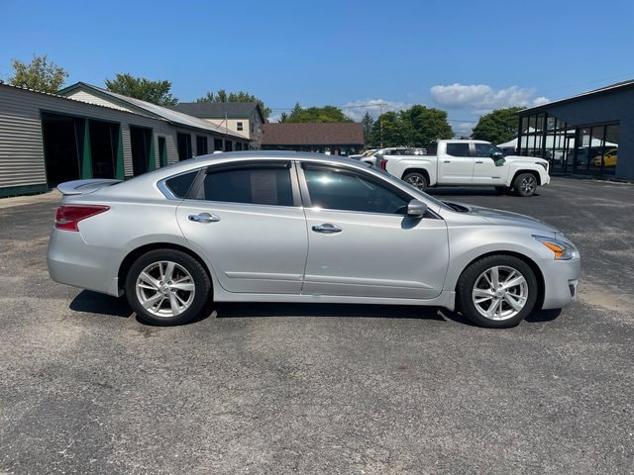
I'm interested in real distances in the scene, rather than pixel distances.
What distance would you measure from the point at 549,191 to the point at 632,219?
8.12 m

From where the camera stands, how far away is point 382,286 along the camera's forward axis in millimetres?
4348

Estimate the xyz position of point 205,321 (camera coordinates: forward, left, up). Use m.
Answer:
(4.55, 1.04, -0.78)

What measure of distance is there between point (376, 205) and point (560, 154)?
34.4m

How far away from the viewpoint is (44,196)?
16500 mm

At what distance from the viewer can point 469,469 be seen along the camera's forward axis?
2514mm

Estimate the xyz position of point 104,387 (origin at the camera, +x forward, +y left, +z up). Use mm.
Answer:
(3311, 1447, -1022)

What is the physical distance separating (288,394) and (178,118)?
32.6 metres

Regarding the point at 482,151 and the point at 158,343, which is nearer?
the point at 158,343

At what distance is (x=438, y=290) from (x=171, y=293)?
2.39m

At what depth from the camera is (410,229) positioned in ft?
14.1

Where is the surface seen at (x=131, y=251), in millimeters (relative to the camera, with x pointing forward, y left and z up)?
(4293, 1640, -127)

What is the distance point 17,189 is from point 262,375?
51.8 feet

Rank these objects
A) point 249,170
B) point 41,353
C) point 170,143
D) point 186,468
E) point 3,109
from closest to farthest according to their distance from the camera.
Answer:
1. point 186,468
2. point 41,353
3. point 249,170
4. point 3,109
5. point 170,143

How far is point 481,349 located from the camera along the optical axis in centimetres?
399

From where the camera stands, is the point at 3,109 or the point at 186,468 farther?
the point at 3,109

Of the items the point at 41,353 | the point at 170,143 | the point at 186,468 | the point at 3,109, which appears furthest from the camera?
the point at 170,143

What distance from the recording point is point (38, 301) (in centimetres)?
513

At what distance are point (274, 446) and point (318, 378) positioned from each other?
0.84m

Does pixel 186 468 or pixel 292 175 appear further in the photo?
pixel 292 175

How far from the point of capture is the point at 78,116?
61.7ft

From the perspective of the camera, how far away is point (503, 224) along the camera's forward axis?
4.46 metres

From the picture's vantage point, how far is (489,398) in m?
3.22
